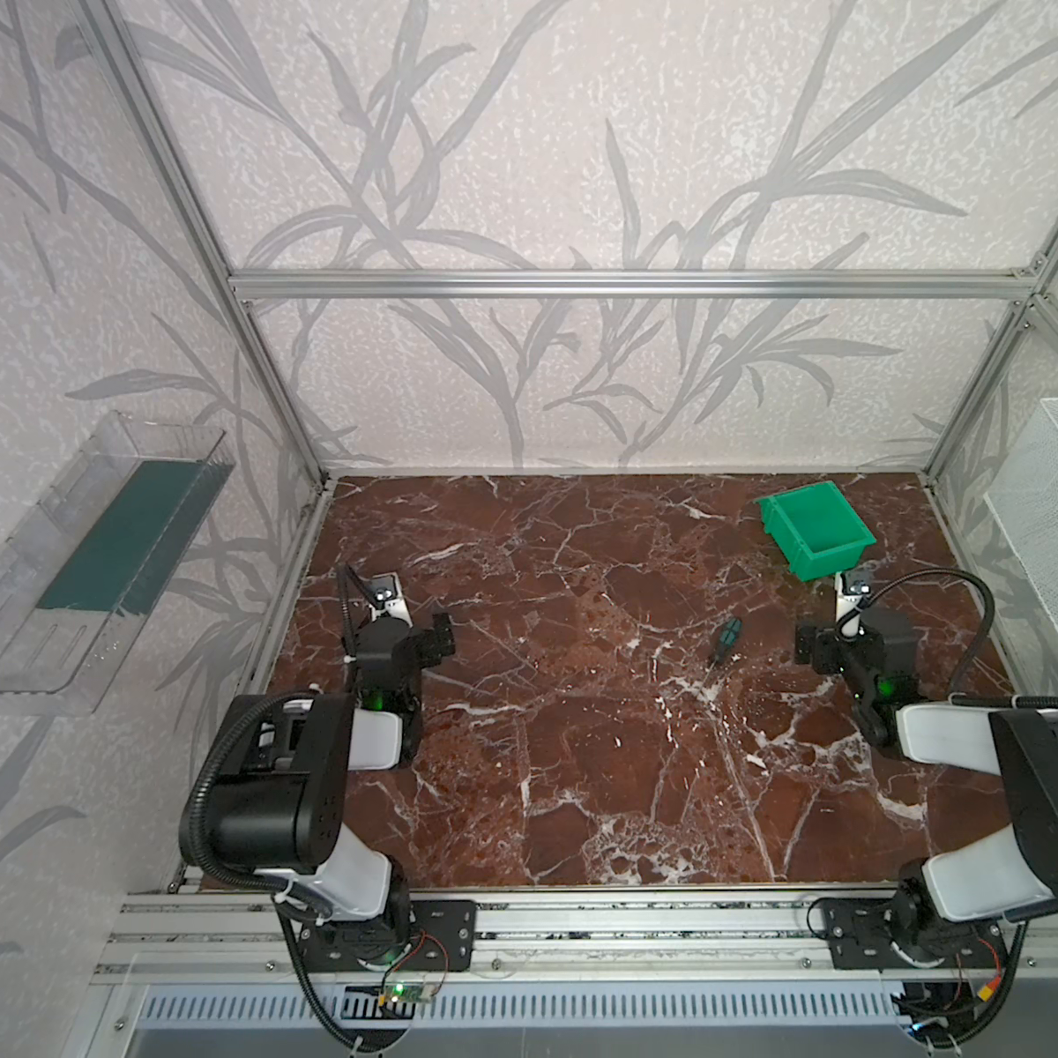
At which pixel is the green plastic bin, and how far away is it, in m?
(815, 529), 1.052 m
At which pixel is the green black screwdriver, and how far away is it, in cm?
(733, 632), 99.7 cm
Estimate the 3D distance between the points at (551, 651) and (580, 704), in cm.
9.8
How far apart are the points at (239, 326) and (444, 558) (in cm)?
47.4
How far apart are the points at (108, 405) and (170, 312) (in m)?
0.181
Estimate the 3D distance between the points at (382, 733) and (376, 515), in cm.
60.3
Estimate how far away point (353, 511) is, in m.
1.183
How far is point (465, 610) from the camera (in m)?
1.047
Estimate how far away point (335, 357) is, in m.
1.076
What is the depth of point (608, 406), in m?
1.168
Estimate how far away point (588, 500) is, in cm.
120.0
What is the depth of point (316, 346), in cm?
106.0
